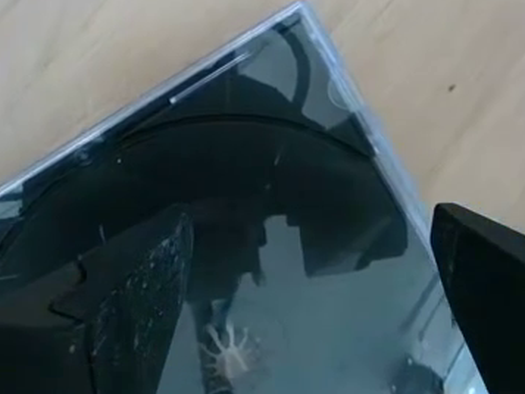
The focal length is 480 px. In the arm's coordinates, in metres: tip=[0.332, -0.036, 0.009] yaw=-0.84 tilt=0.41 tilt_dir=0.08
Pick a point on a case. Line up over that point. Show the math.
Case: at (224, 183)
Going straight down, the gripper lands at: (282, 215)
Offset right in the picture: about -0.015 m
Offset up in the picture: about 0.008 m
Picture right, in the arm's axes = (cos(yaw), sin(yaw)) = (cos(-0.84), sin(-0.84)) = (0.667, -0.745)
Picture up, in the arm's axes = (-sin(yaw), cos(yaw)) = (0.745, 0.667)
Move = offset right * picture right + offset up * picture up = -0.015 * (0.667, -0.745) + 0.008 * (0.745, 0.667) = (-0.004, 0.017) m
New position = tip + move = (0.332, -0.036) + (-0.004, 0.017) = (0.328, -0.019) m
Length of the move = sqrt((-0.004)^2 + 0.017^2) = 0.017 m
Lined up to begin with (within 0.02 m)? 0.017 < 0.02, so yes
